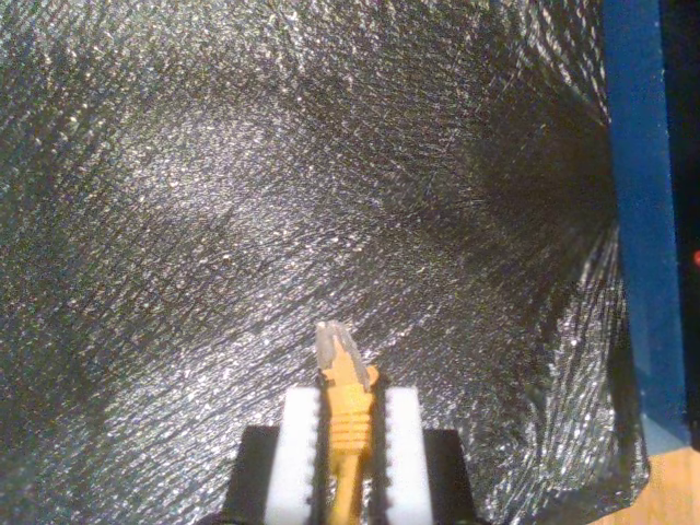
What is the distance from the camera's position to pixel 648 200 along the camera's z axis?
497mm

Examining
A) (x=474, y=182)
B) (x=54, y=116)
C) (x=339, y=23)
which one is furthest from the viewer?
(x=474, y=182)

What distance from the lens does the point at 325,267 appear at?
1.253ft

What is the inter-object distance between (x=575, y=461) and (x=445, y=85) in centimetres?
25.5

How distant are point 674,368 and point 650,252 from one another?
9.4 cm

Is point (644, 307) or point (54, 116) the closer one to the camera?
point (54, 116)

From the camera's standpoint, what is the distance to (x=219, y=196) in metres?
0.363

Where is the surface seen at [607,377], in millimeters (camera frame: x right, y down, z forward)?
(165, 78, 444)

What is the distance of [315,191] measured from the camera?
1.241ft

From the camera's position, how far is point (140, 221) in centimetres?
35.2

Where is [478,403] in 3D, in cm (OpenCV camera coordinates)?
(7.4, 8.8, 41.1)

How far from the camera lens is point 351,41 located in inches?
14.79

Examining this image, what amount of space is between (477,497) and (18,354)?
10.82 inches

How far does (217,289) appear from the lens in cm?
36.5

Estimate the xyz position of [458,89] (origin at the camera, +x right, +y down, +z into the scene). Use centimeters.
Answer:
(6.0, -10.2, 39.8)

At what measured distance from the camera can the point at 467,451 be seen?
41.0cm

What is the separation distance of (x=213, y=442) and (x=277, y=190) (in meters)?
0.143

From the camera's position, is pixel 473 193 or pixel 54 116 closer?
pixel 54 116

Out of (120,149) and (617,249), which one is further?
(617,249)

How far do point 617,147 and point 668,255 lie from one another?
95 mm

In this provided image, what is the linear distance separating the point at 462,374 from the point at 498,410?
35 millimetres

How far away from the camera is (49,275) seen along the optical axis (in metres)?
0.342

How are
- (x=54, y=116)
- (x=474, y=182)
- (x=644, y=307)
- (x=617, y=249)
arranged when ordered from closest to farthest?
(x=54, y=116) < (x=474, y=182) < (x=617, y=249) < (x=644, y=307)
